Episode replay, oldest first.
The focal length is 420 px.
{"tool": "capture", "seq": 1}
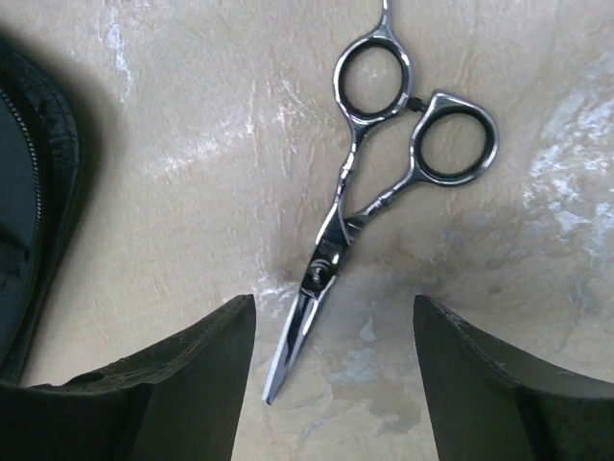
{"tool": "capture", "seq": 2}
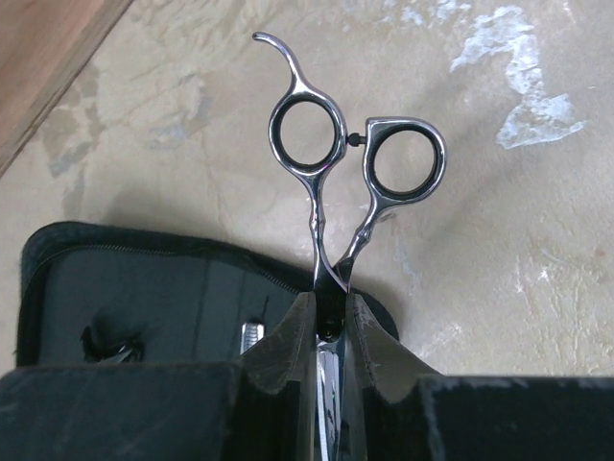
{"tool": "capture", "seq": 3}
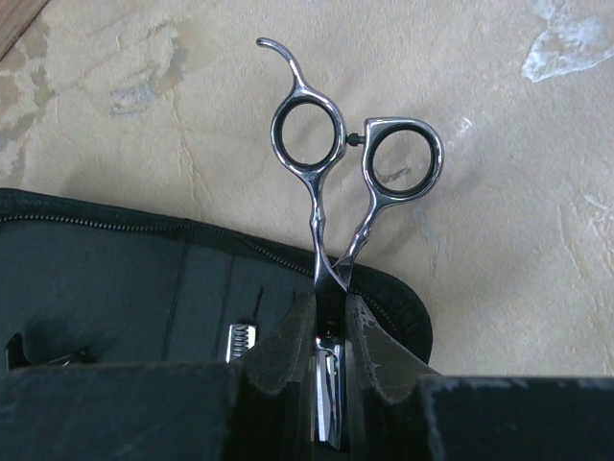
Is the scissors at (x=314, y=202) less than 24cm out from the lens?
Yes

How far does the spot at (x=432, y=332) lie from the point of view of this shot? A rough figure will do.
15cm

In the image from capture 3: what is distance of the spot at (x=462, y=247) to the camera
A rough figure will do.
16cm

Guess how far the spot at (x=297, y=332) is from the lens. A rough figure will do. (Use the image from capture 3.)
10cm

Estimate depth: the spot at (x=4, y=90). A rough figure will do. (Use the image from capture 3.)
20cm

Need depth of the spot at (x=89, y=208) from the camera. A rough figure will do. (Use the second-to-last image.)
24cm

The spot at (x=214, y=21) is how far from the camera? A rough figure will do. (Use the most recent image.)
17cm

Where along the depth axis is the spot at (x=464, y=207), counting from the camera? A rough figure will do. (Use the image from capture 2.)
18cm

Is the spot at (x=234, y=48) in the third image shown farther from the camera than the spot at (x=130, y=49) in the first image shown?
Yes

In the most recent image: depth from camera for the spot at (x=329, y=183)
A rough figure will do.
17cm

